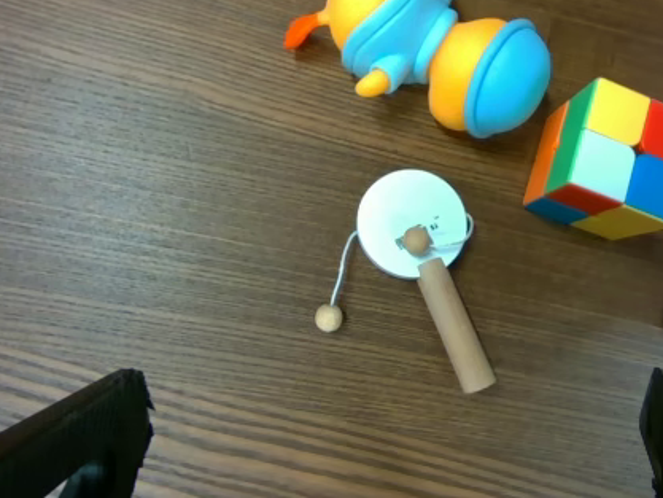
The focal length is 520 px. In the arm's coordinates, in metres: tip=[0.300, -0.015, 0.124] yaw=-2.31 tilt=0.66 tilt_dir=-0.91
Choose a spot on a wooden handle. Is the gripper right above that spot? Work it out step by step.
Wooden handle: pixel (466, 354)
Going straight down, the gripper lands at: (355, 348)
Offset right in the image ≈ 0.046 m
Offset up in the image ≈ -0.001 m
Image right, in the arm's axes = (cos(yaw), sin(yaw)) = (cos(-2.31), sin(-2.31)) = (-0.674, -0.739)
Image up, in the arm's axes = (-sin(yaw), cos(yaw)) = (0.739, -0.674)
Move = offset right × image right + offset up × image up = 0.046 × (-0.674, -0.739) + (-0.001) × (0.739, -0.674) = (-0.032, -0.033) m
Goal = tip + move = (0.300, -0.015) + (-0.032, -0.033) = (0.268, -0.048) m
Length of the move = √((-0.032)² + (-0.033)²) = 0.046 m
Lined up (within 0.02 m)? 0.046 ≥ 0.02, so no
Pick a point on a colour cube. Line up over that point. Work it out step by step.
Colour cube: pixel (608, 182)
Going straight down, the gripper lands at: (355, 348)
Offset right in the image ≈ 0.097 m
Offset up in the image ≈ 0.067 m
Image right, in the arm's axes = (cos(yaw), sin(yaw)) = (cos(-2.31), sin(-2.31)) = (-0.674, -0.739)
Image up, in the arm's axes = (-sin(yaw), cos(yaw)) = (0.739, -0.674)
Move = offset right × image right + offset up × image up = 0.097 × (-0.674, -0.739) + 0.067 × (0.739, -0.674) = (-0.016, -0.117) m
Goal = tip + move = (0.300, -0.015) + (-0.016, -0.117) = (0.284, -0.132) m
Length of the move = √((-0.016)² + (-0.117)²) = 0.118 m
Already lined up (within 0.02 m)? 0.118 ≥ 0.02, so no
